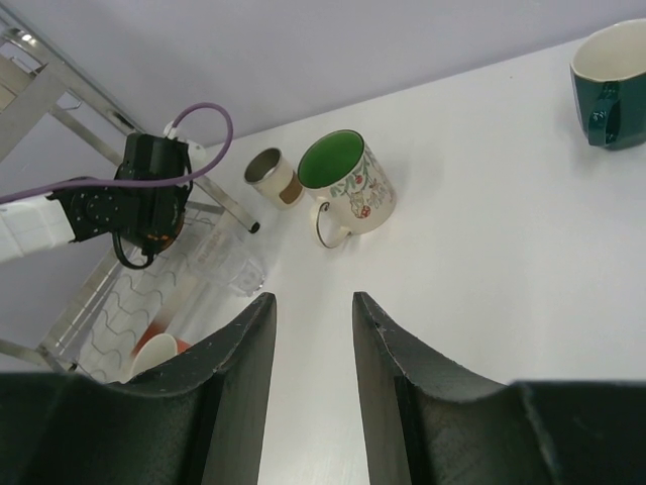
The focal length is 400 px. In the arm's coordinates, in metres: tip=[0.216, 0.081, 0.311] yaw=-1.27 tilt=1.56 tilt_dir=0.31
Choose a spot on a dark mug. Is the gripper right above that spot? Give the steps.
Dark mug: pixel (609, 65)
Where the gripper would land: (482, 453)
Gap right in the image: about 0.226 m
Gap up in the image: about 0.312 m
Image right, in the arm's axes = (cos(yaw), sin(yaw)) = (cos(-1.27), sin(-1.27)) = (0.296, -0.955)
Image up, in the arm's axes = (-sin(yaw), cos(yaw)) = (0.955, 0.296)
Move = gap right * image right + gap up * image up = 0.226 * (0.296, -0.955) + 0.312 * (0.955, 0.296) = (0.365, -0.123) m
Goal = tip + move = (0.216, 0.081) + (0.365, -0.123) = (0.581, -0.042) m
Distance to move = sqrt(0.365^2 + (-0.123)^2) = 0.385 m
Lined up (within 0.02 m)? 0.385 >= 0.02, so no
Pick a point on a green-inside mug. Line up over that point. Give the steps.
Green-inside mug: pixel (355, 189)
Where the gripper would land: (482, 453)
Gap right in the image: about -0.065 m
Gap up in the image: about 0.293 m
Image right, in the arm's axes = (cos(yaw), sin(yaw)) = (cos(-1.27), sin(-1.27)) = (0.296, -0.955)
Image up, in the arm's axes = (-sin(yaw), cos(yaw)) = (0.955, 0.296)
Move = gap right * image right + gap up * image up = -0.065 * (0.296, -0.955) + 0.293 * (0.955, 0.296) = (0.261, 0.149) m
Goal = tip + move = (0.216, 0.081) + (0.261, 0.149) = (0.477, 0.230) m
Distance to move = sqrt(0.261^2 + 0.149^2) = 0.301 m
Lined up before moving (within 0.02 m)? 0.301 >= 0.02, so no
